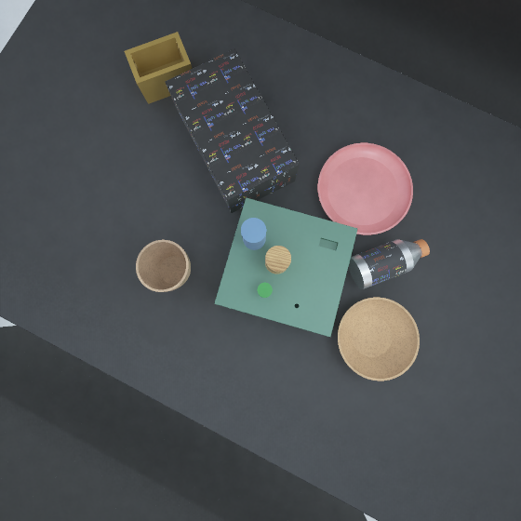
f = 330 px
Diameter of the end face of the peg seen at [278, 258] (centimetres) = 3.9cm
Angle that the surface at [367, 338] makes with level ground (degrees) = 0°
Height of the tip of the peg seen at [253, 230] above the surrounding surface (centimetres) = 6.7cm
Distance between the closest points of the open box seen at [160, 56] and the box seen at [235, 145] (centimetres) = 2.4cm
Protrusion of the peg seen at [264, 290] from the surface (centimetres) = 2.1cm
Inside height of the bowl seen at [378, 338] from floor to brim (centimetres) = 3.5cm
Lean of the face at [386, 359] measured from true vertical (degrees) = 50°
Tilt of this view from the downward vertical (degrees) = 7°
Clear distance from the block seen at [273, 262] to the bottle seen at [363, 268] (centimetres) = 0.6cm
